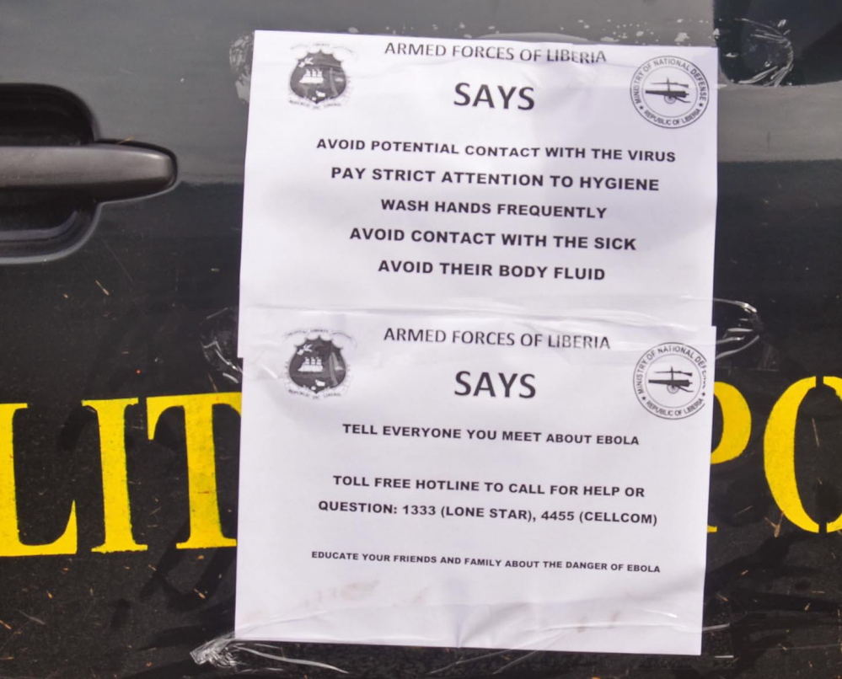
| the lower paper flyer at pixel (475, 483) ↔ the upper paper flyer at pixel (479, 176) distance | 7.5in |
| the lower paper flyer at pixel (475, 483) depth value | 24.5in |
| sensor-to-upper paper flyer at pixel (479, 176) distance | 24.3in |
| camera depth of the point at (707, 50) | 24.8in |
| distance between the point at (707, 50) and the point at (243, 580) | 17.5in |
